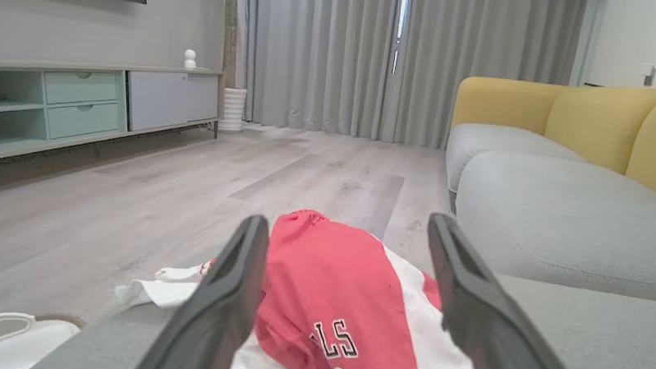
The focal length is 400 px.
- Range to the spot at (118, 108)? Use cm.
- 206.6 centimetres
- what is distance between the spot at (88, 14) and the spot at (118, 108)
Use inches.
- 23.1 inches
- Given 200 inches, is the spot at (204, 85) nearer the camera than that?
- yes
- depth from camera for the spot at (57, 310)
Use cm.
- 91.7 centimetres
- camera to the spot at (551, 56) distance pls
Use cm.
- 323.2 centimetres
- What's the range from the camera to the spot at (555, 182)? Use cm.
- 103.4 centimetres
